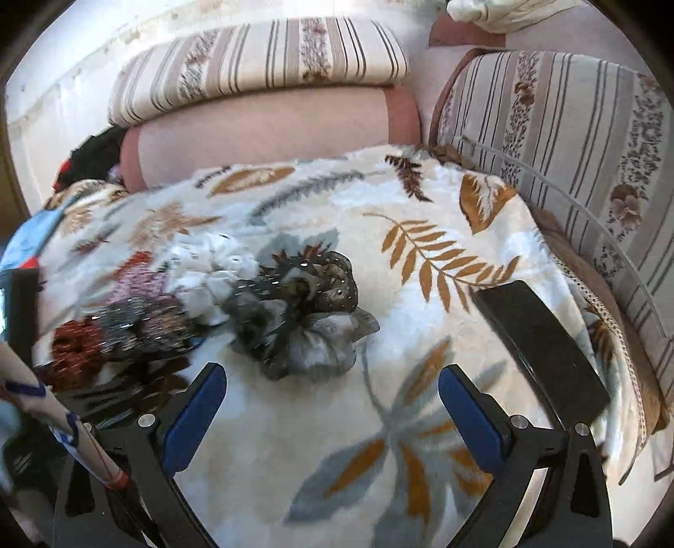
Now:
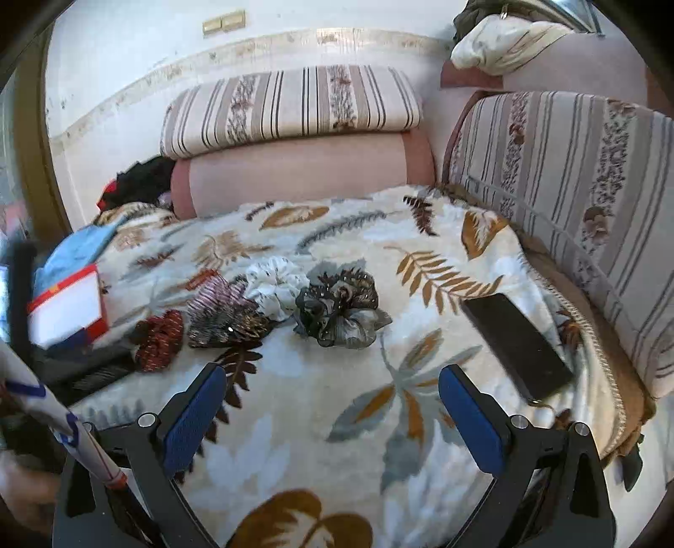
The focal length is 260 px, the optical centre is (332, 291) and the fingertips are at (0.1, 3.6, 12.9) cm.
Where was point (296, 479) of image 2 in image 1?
out of view
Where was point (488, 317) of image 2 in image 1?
[508, 315]
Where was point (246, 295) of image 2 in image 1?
[167, 288]
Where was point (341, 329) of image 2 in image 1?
[299, 349]
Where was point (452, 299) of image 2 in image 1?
[460, 289]
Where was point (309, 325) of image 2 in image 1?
[249, 343]
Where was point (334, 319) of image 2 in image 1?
[285, 336]
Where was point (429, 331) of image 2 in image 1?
[434, 340]
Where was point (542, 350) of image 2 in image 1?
[576, 363]
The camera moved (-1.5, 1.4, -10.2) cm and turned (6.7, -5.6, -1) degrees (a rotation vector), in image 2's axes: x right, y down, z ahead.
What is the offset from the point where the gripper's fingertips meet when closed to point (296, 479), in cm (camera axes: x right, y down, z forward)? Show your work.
Same point in image 1: out of view, so can't triangulate
Estimated depth ≈ 15.8 cm
Right of the camera ≈ -2.7 cm
Down from the camera ≈ 14.3 cm
Offset = (right, down, depth) − fingertips = (-2.7, 14.3, 15.8) − (0.1, 3.6, 12.9) = (-2.8, 10.7, 2.9) cm
Would the fingertips close on that exact spot? no
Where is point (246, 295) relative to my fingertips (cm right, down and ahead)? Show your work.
Same point in image 1: (167, 288)
Lens distortion: too large to triangulate
Estimated depth ≈ 28.4 cm
Right of the camera ≈ -9.8 cm
Down from the camera ≈ 0.5 cm
Offset = (right, down, depth) − fingertips = (-9.8, 0.5, 28.4) − (0.1, 3.6, 12.9) = (-9.9, -3.1, 15.5) cm
Would the fingertips close on that exact spot? no
